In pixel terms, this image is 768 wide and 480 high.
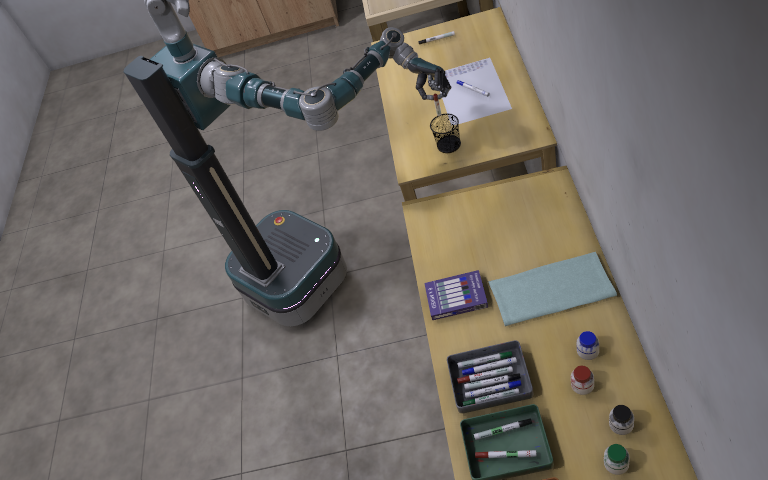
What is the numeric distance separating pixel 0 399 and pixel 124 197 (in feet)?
3.812

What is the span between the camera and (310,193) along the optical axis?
11.351 ft

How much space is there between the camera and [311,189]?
11.402ft

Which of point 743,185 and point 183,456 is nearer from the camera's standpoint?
point 743,185

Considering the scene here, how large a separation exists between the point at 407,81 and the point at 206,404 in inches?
58.43

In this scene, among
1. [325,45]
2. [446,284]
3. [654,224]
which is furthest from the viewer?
[325,45]

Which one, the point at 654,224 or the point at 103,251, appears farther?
the point at 103,251

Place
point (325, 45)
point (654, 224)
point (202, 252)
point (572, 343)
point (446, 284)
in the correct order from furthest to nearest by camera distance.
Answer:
1. point (325, 45)
2. point (202, 252)
3. point (446, 284)
4. point (572, 343)
5. point (654, 224)

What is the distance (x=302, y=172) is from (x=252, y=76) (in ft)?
4.696

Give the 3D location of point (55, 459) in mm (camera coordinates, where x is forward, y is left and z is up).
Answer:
(2858, 1308, -874)

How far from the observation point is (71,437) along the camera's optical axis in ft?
9.532

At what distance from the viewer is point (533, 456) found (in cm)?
165.4

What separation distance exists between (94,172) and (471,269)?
8.852 ft

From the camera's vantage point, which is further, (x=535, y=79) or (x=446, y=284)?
(x=535, y=79)

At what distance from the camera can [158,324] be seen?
10.398 feet

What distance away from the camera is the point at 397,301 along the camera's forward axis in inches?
116.14

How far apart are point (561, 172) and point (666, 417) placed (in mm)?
819

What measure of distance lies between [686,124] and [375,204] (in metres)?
2.274

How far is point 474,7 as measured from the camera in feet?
12.252

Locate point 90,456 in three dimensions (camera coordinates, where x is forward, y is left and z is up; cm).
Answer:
(282.9, 115.7, -85.4)

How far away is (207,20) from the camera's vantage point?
413.2 cm

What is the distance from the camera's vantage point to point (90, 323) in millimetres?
3266

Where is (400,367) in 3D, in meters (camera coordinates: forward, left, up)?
(2.756, -0.063, -0.490)
